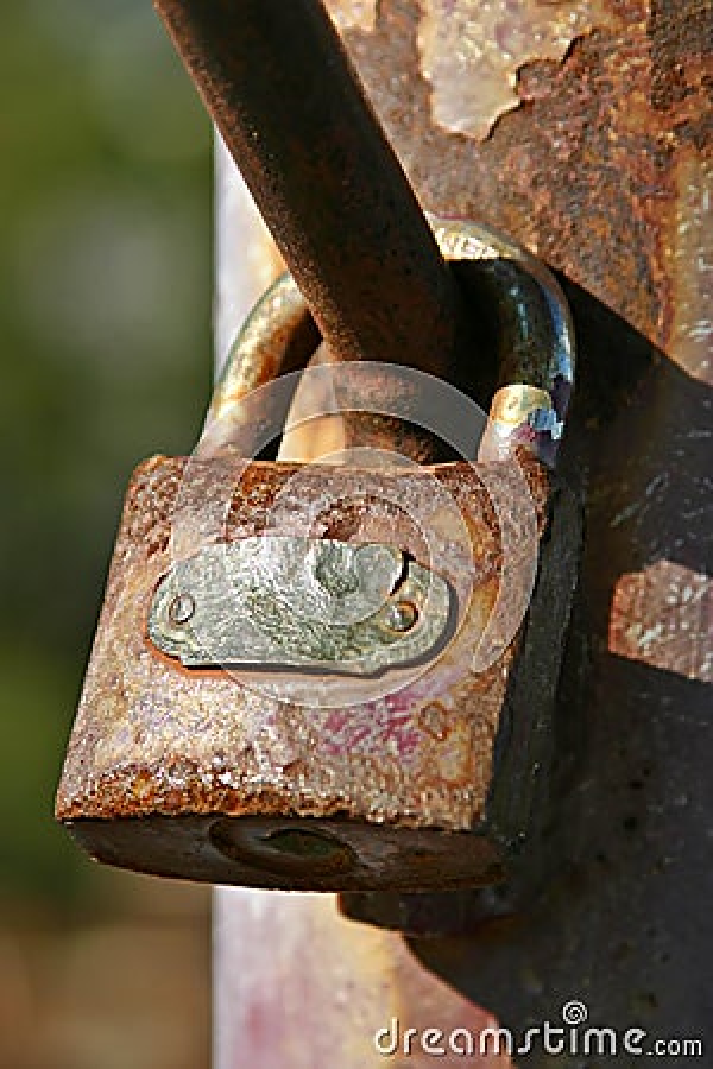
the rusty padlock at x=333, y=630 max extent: 3.3 in
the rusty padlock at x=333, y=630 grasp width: 2.3 in
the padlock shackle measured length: 1.8 in
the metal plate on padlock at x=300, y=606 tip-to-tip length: 1.4 in
